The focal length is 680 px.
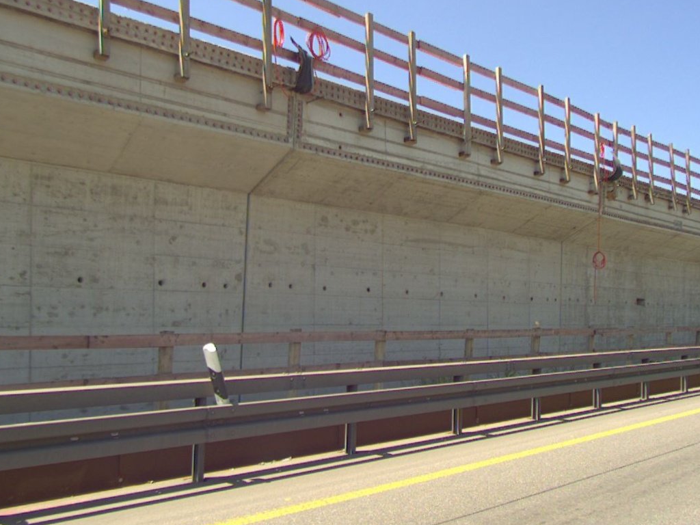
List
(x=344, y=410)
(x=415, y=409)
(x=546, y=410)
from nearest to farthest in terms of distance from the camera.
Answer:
(x=344, y=410)
(x=415, y=409)
(x=546, y=410)

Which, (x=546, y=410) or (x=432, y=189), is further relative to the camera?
(x=432, y=189)

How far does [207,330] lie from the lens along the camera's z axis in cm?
1016

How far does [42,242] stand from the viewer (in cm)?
848

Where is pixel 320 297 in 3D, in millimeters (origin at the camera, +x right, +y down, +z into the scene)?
(-522, 581, 11845)

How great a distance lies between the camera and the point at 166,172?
967cm

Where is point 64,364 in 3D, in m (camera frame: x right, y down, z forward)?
(-3.75, 1.28, 8.56)

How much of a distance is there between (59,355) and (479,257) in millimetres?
9489

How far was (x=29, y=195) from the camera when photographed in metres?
8.39

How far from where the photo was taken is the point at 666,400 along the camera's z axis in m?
12.6

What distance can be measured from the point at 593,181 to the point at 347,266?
7.63 meters

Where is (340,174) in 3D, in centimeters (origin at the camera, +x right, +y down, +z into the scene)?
(-17, -139, 1138)

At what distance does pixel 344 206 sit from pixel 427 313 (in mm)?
2979

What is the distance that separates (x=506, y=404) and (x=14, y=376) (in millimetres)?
7252

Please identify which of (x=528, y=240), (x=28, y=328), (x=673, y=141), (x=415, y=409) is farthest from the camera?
(x=673, y=141)

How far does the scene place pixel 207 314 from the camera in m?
10.2

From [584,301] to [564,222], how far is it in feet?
8.80

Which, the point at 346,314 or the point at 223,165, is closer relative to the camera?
the point at 223,165

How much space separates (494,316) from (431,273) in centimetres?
238

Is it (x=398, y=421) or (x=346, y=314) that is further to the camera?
(x=346, y=314)

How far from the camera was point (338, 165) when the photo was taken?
11.1m

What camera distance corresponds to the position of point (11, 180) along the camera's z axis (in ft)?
27.1

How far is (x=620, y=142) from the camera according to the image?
57.5ft
